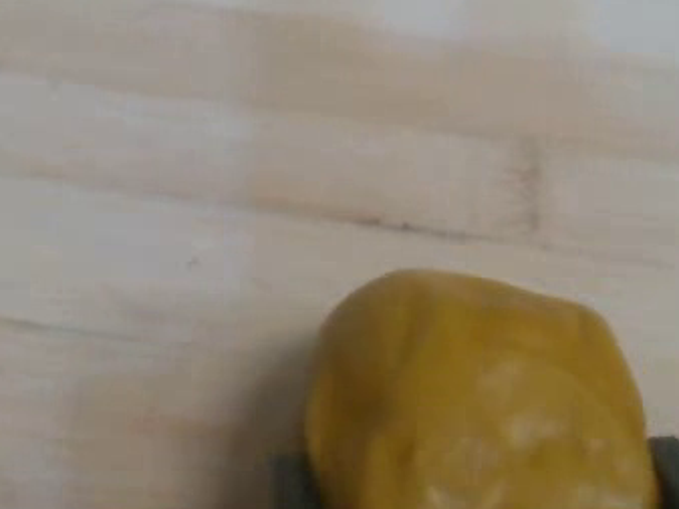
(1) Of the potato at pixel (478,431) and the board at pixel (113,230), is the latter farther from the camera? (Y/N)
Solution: Y.
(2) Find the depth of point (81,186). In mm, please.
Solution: 247 mm.
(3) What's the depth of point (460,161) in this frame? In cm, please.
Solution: 25.9 cm.
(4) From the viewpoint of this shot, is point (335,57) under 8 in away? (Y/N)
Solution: N.
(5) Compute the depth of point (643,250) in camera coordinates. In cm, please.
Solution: 25.5 cm.
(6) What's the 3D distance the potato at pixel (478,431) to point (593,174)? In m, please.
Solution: 0.113 m.
